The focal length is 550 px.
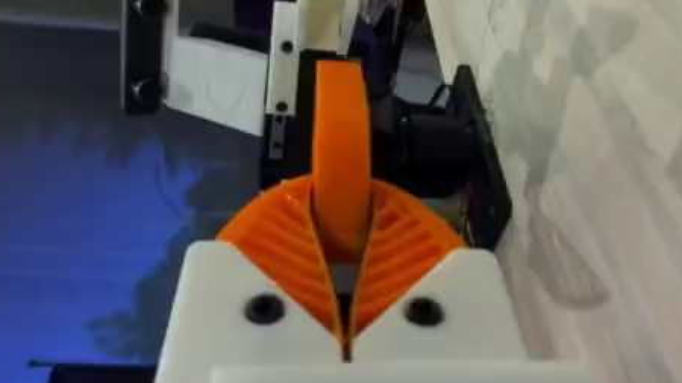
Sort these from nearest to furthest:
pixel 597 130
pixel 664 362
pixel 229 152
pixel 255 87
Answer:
pixel 664 362 < pixel 597 130 < pixel 255 87 < pixel 229 152

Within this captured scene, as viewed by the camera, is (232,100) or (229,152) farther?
(229,152)

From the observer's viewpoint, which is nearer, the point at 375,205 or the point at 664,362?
the point at 375,205

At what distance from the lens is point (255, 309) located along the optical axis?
0.443 ft

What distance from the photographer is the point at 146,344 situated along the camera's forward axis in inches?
97.27

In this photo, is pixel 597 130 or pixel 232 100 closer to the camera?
pixel 597 130

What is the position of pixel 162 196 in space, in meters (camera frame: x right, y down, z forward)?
(-0.927, 0.023, 2.875)

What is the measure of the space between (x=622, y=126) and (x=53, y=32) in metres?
3.789

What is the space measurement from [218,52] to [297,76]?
74mm

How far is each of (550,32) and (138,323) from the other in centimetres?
248.2

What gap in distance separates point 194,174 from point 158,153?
24.6 centimetres

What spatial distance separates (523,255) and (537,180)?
5.8cm

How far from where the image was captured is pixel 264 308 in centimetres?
14.2

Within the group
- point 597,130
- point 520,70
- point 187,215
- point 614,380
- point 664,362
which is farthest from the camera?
point 187,215

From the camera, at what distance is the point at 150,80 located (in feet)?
1.355

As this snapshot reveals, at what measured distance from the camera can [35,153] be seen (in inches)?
114.56

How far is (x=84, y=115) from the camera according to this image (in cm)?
309.1

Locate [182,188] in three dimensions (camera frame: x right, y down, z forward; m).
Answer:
(-0.838, -0.017, 2.921)

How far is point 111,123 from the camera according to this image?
309.1 cm

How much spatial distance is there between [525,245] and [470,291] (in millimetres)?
298

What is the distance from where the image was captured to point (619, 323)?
295 mm

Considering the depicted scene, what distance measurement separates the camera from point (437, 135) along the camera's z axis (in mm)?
504

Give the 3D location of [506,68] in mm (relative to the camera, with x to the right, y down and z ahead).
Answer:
(140, -104, 465)
